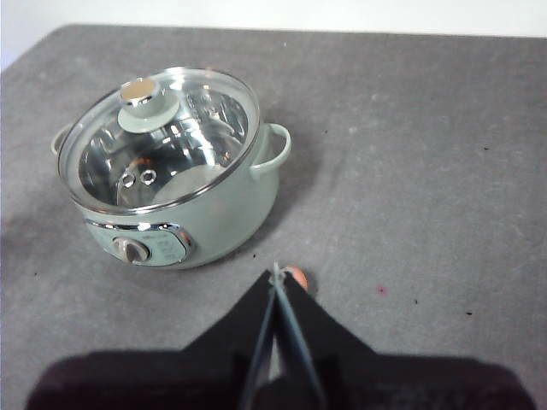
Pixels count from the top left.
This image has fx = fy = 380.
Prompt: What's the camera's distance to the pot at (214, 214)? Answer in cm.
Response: 40.9 cm

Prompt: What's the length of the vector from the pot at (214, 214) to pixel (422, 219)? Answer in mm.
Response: 254 mm

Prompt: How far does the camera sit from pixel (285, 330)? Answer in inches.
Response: 4.0 in

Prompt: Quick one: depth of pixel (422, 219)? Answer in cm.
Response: 47.4 cm

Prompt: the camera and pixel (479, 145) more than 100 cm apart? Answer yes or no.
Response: no

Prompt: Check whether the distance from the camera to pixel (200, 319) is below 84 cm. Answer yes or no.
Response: yes

